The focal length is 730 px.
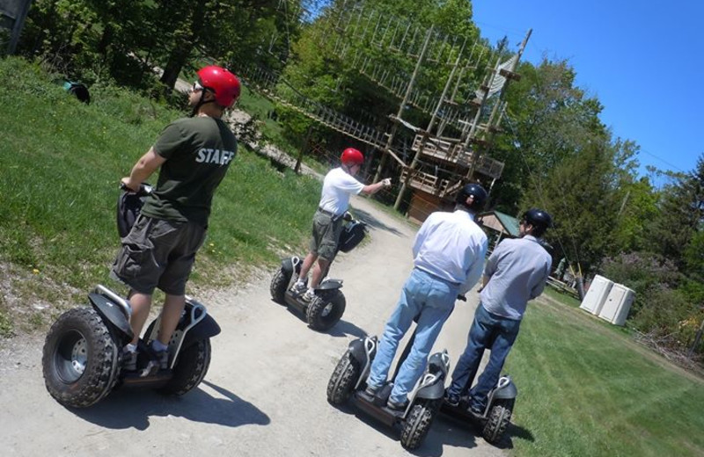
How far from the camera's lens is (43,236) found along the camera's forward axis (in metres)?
7.36

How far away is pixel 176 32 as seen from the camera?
76.4 feet

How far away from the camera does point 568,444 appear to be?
873 cm

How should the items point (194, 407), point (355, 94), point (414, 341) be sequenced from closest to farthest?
point (194, 407)
point (414, 341)
point (355, 94)

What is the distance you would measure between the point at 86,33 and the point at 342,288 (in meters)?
13.6

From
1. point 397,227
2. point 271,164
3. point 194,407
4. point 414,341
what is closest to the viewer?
point 194,407

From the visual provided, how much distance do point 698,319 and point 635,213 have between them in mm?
44911

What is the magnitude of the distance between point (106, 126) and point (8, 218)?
8316 millimetres

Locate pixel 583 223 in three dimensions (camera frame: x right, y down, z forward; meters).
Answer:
(13.77, -0.29, 43.53)

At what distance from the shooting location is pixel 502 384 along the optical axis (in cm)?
731

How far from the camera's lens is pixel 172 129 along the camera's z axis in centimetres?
468

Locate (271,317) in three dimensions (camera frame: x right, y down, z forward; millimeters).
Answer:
(-924, 1024, 8406)

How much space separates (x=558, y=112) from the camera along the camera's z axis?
210ft

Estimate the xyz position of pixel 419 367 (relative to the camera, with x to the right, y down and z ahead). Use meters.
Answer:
(0.58, 1.20, 6.31)

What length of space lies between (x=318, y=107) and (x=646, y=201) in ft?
169

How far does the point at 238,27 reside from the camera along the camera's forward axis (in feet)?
80.9

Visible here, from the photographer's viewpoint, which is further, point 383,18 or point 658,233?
point 658,233

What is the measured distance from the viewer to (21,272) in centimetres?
642

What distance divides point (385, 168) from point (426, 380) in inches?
1628

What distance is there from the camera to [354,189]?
8562 mm

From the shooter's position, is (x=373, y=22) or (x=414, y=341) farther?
(x=373, y=22)

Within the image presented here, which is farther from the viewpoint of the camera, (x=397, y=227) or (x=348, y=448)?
(x=397, y=227)

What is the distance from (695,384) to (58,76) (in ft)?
63.8
